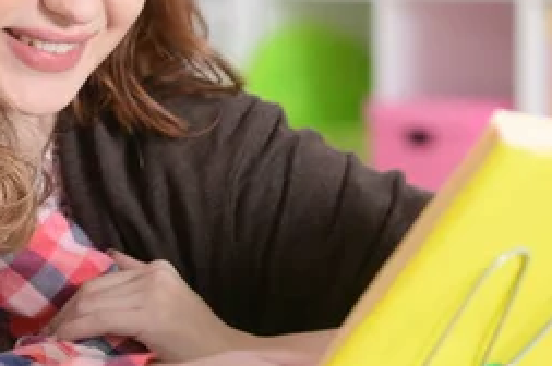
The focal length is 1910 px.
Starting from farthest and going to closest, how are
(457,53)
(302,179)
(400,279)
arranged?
1. (457,53)
2. (302,179)
3. (400,279)

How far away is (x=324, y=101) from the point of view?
12.3 ft

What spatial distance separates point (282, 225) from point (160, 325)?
0.85ft

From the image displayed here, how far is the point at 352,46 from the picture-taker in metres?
3.82

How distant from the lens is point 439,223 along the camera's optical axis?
83cm

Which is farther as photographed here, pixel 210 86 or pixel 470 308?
pixel 210 86

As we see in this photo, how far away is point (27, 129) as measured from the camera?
1.51 metres

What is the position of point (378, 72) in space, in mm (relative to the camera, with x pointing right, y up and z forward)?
(190, 205, 3567)

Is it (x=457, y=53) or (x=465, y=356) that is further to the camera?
(x=457, y=53)

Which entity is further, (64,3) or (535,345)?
(64,3)

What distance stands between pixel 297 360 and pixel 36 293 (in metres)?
0.37

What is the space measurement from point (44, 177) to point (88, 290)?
183 mm

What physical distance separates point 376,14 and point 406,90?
0.16 metres

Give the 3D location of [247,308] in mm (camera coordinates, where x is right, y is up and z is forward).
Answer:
(-23, -101, 1545)

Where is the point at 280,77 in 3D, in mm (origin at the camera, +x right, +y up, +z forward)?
(8, 202, 3646)

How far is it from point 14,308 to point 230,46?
2.42 metres

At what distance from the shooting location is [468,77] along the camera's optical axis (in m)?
3.64

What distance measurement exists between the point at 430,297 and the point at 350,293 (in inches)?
24.4

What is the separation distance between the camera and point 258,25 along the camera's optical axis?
12.4ft

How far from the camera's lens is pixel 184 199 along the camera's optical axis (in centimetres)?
152

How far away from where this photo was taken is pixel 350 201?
1.52 meters

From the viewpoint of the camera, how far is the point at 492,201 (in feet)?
2.72

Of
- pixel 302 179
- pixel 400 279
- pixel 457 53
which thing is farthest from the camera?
pixel 457 53
